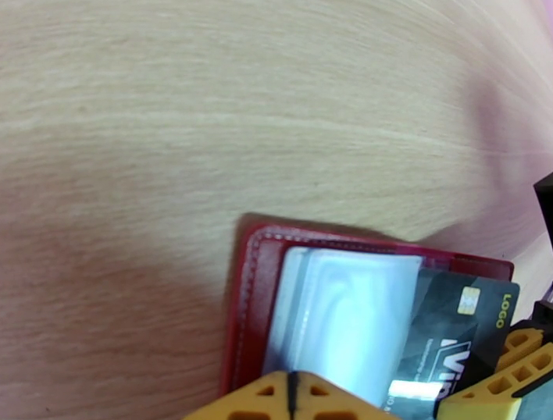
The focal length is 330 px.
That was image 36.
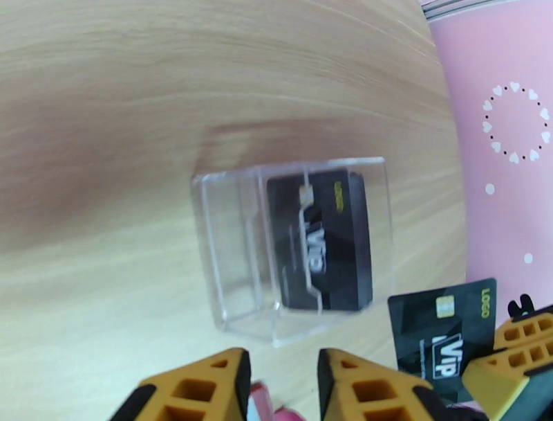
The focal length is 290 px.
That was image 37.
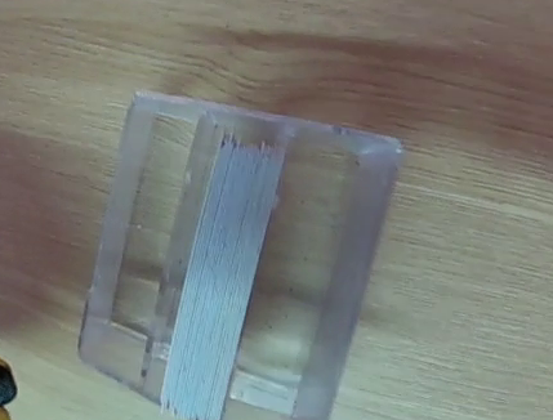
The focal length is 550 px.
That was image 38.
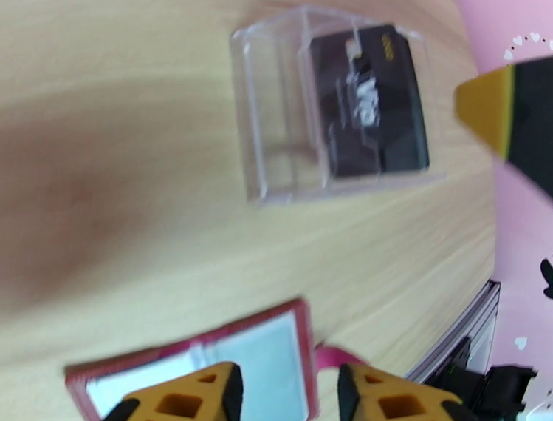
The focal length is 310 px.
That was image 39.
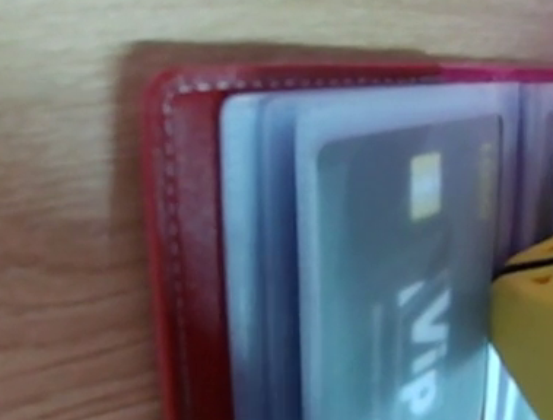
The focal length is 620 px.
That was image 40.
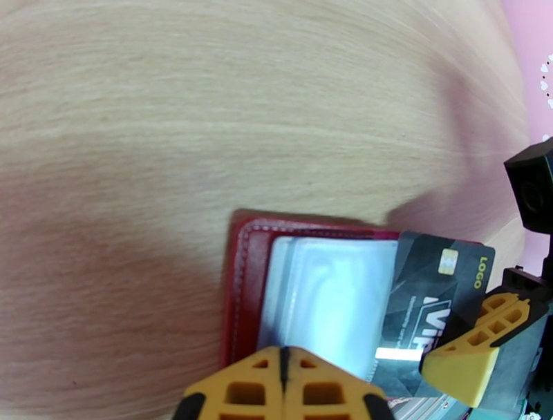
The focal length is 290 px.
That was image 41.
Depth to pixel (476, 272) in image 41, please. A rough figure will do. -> 4 inches
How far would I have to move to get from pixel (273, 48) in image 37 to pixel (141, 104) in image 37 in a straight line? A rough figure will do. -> 5 inches
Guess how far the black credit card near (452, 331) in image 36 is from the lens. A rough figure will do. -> 4 inches
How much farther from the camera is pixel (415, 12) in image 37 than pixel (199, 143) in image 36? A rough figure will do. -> 13 inches
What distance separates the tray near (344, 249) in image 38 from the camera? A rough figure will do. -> 8 inches
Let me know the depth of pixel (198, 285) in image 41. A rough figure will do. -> 3 inches
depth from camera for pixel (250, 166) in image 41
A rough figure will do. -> 3 inches
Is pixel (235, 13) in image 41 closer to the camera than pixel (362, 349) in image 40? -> Yes
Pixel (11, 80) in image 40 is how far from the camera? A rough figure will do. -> 3 inches
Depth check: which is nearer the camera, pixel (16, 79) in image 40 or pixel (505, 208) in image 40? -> Pixel (16, 79) in image 40
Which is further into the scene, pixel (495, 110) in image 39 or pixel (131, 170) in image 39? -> Pixel (131, 170) in image 39
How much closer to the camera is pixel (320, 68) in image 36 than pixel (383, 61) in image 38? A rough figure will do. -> 5 inches
